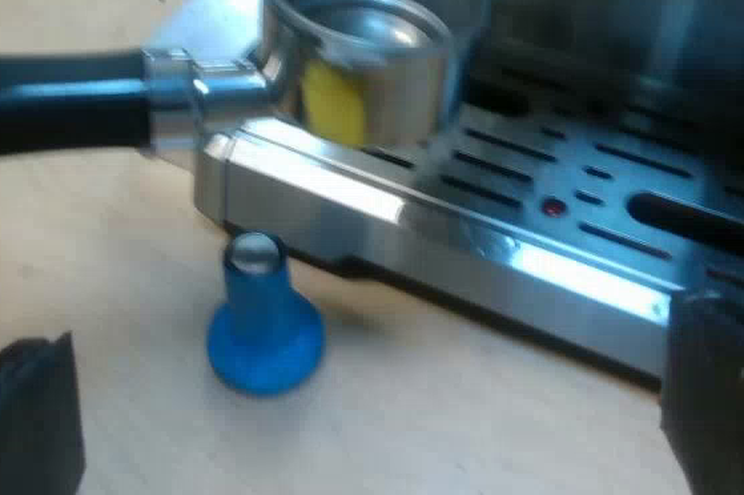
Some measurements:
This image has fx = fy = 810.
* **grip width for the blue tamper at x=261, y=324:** 4.7 cm
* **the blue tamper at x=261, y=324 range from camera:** 32.2 cm
